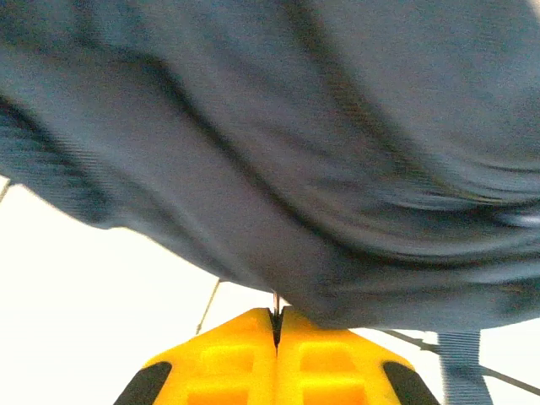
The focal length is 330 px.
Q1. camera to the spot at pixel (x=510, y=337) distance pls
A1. 6.3 inches.

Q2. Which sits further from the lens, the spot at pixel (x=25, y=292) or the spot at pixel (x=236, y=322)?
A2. The spot at pixel (x=25, y=292).

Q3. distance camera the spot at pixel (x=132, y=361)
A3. 5.6 inches.

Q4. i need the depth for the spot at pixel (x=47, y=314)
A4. 5.5 inches.

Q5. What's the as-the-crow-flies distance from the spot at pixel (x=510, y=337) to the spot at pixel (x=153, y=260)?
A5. 6.8 inches.

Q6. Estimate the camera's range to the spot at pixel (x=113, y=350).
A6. 5.6 inches.

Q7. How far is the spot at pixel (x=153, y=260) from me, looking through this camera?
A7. 5.8 inches.

